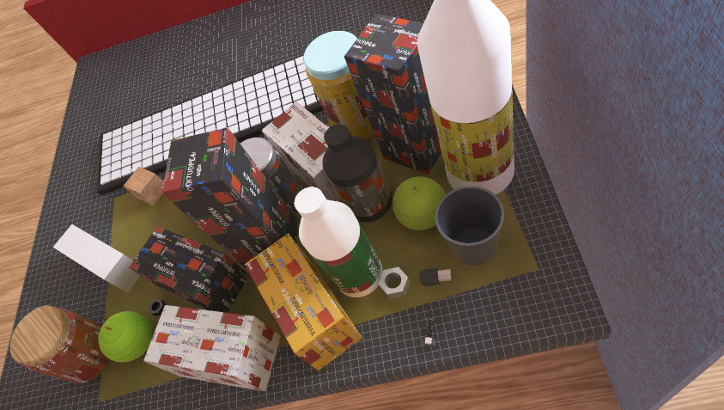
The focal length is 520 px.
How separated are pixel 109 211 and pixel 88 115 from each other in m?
0.251

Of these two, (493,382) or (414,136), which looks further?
(493,382)

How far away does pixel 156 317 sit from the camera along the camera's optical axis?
2.328ft

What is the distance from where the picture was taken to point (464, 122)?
1.787ft

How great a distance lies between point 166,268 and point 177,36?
56.6cm

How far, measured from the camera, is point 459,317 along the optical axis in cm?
60.2

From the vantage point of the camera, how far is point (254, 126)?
825 mm

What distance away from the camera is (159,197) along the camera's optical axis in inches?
32.19

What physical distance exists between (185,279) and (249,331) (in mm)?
122

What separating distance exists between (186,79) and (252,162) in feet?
1.426

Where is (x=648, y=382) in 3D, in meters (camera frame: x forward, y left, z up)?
(0.959, -0.526, -0.326)

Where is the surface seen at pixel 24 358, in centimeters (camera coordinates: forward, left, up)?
(61.1, 39.5, -18.0)

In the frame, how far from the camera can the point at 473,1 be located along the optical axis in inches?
17.78

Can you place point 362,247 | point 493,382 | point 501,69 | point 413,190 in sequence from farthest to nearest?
point 493,382 → point 413,190 → point 362,247 → point 501,69

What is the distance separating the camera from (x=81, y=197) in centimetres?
86.8

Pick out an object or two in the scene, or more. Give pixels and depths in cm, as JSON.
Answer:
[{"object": "cup", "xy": [471, 223], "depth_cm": 64.3}, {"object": "nut", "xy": [154, 307], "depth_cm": 71.3}, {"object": "bottle", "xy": [355, 174], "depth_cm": 60.8}]

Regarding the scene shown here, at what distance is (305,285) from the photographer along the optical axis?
585mm
